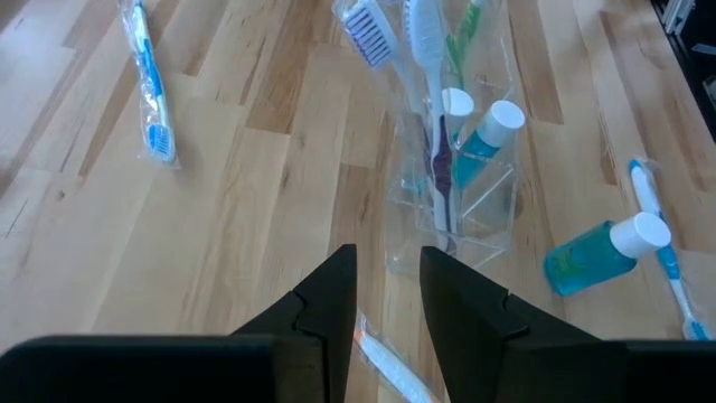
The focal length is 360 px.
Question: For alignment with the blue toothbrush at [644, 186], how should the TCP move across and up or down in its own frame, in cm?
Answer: 25.8 centimeters to the right and 4.4 centimeters down

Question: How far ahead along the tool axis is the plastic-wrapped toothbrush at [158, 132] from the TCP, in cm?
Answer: 18.0 centimeters

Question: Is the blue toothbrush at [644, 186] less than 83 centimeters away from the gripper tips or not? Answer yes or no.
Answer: Yes

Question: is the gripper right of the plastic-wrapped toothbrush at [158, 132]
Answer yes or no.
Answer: Yes

